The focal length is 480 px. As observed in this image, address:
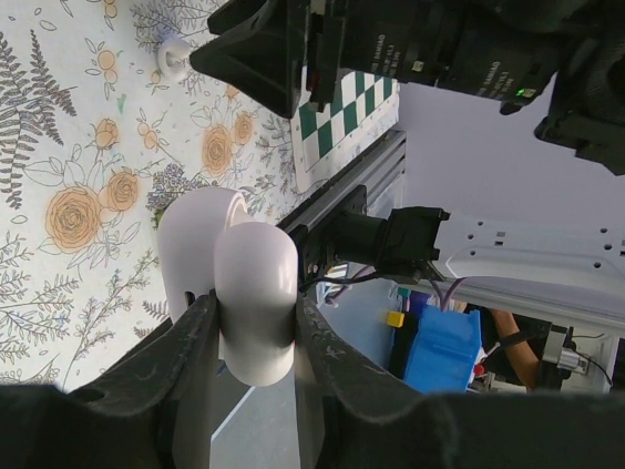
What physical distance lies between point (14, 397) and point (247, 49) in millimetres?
282

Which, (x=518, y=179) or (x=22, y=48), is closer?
(x=22, y=48)

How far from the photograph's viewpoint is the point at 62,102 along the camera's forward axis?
25.9 centimetres

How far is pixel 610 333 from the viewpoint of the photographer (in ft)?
2.882

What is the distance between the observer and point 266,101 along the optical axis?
31.3cm

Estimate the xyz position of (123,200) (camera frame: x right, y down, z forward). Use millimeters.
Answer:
(-128, -23, 311)

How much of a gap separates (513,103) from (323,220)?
13.10 inches

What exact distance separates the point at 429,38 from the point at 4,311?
269 mm

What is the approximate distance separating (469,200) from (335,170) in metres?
0.361

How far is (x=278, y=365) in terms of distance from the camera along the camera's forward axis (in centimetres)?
14.6

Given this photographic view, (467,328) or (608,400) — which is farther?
(467,328)

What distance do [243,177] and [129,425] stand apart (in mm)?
404

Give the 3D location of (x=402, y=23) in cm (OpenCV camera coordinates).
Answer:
(4.5, -10.7, 25.0)

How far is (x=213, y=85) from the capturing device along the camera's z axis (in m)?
0.377

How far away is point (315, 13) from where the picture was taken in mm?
243

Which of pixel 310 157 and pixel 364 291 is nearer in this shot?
pixel 310 157

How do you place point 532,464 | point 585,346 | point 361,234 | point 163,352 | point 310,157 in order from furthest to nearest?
1. point 585,346
2. point 361,234
3. point 310,157
4. point 163,352
5. point 532,464

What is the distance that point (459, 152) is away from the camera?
84.9 centimetres

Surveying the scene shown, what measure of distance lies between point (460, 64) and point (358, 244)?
1.199 ft

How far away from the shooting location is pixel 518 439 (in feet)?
0.109

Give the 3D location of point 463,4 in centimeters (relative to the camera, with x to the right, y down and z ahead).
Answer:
(7.4, -11.4, 24.7)

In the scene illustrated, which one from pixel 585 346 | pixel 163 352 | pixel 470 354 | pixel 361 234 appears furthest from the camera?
pixel 585 346

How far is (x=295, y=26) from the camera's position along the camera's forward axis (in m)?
0.242
